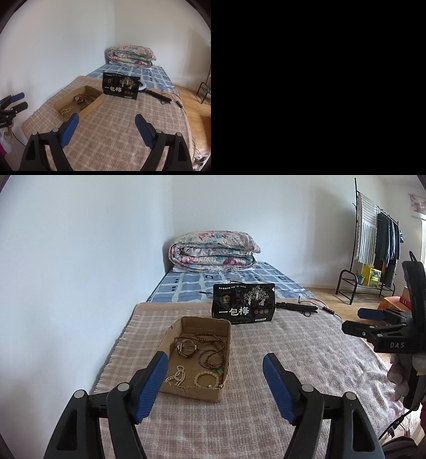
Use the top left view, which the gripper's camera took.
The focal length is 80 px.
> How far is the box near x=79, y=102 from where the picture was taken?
~45.9 cm
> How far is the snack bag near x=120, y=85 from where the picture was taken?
~49.7 cm
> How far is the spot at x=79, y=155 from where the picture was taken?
~22.5 cm
